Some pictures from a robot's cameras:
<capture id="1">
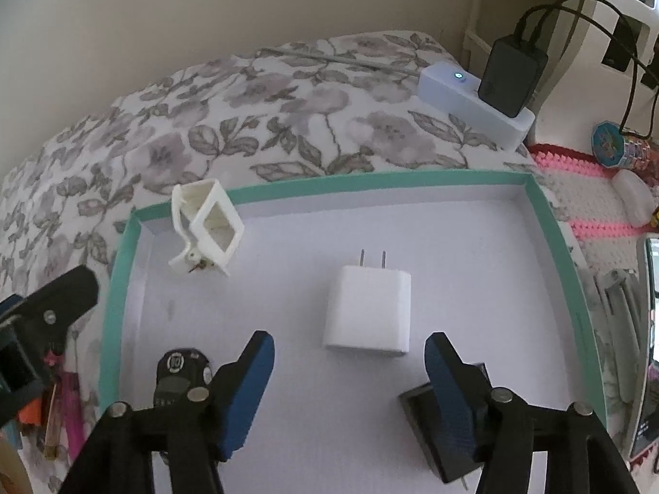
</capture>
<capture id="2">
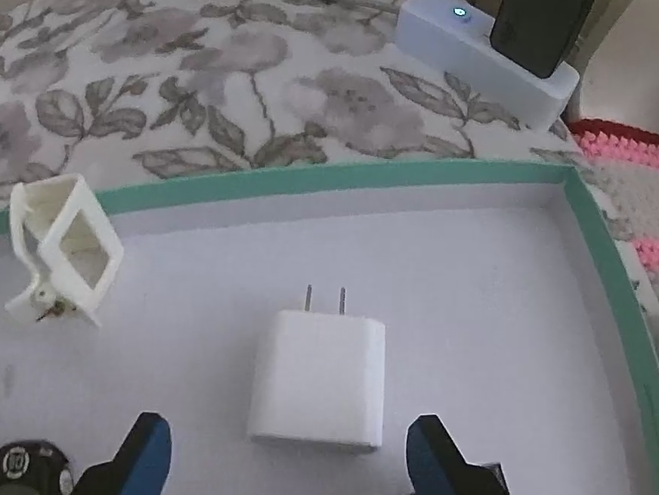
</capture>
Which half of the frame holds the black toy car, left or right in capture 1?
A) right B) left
B
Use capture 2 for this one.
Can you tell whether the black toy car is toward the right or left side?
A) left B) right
A
